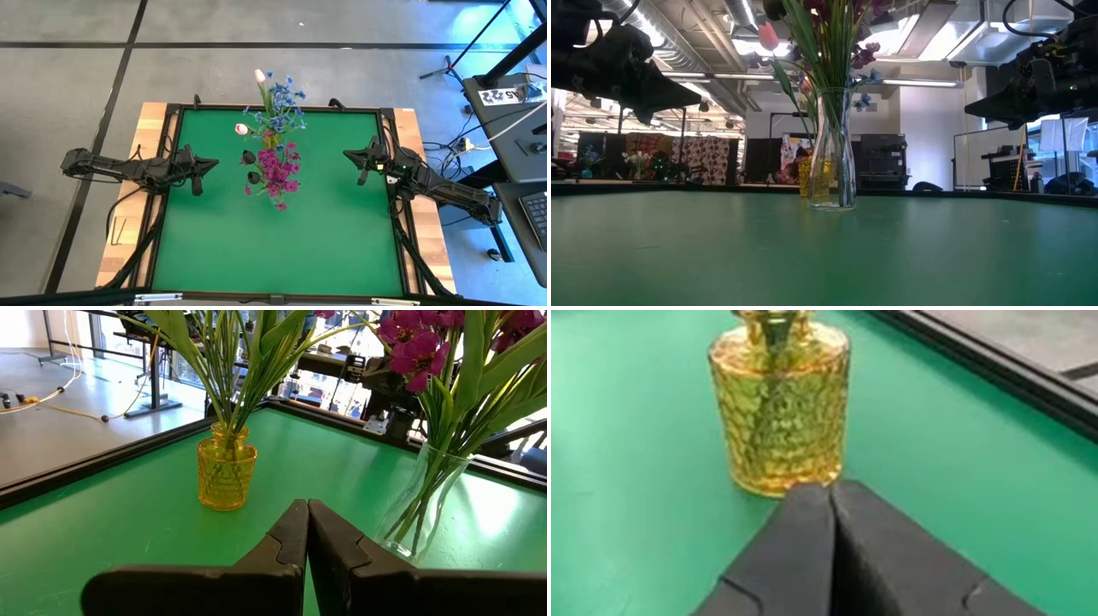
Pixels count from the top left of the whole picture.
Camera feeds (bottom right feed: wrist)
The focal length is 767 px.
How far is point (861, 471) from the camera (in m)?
0.416
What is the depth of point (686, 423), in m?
0.483
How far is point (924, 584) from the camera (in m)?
0.073
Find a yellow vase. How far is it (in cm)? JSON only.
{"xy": [781, 398], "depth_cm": 37.7}
